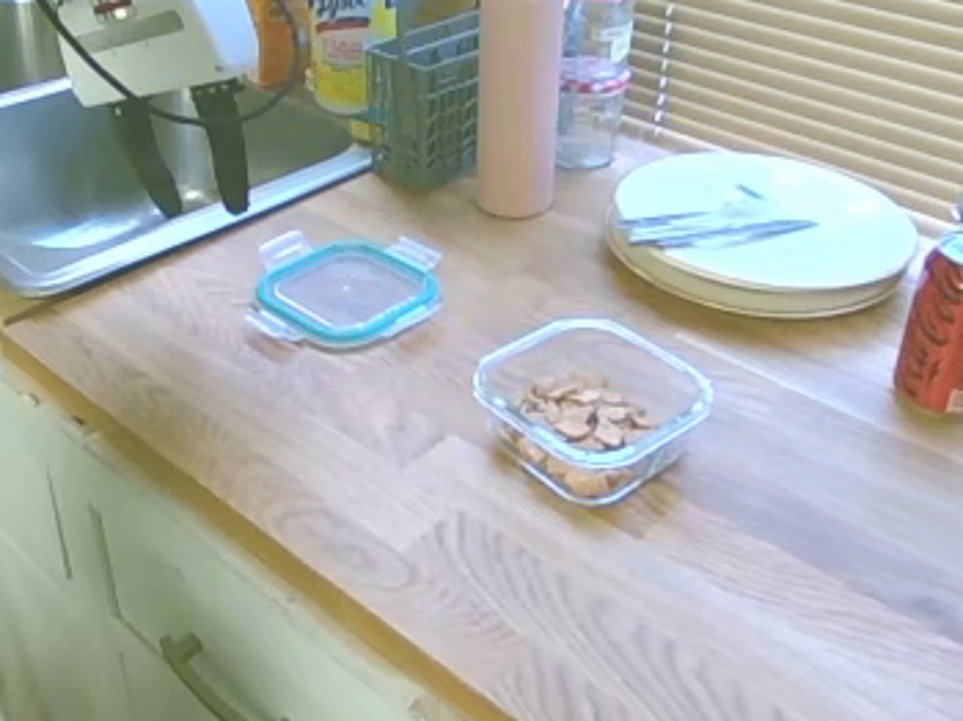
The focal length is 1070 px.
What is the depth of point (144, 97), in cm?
84.0
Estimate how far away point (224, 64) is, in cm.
73.0
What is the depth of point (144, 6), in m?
0.757
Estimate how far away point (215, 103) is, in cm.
76.8
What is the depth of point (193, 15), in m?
0.718
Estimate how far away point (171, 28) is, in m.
0.748
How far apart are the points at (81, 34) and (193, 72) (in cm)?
13.9
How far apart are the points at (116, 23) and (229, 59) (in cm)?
12.2
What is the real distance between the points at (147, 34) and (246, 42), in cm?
8.4
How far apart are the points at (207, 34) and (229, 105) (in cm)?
7.0
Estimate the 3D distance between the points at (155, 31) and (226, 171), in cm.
11.1
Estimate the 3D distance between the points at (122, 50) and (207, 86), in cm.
8.8
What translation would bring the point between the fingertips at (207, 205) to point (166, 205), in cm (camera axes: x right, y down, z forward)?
-3.7, -0.1, 1.9
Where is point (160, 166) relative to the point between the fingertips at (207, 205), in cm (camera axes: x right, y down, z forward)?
-4.0, -3.1, 1.5
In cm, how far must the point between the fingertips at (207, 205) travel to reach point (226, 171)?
6.0
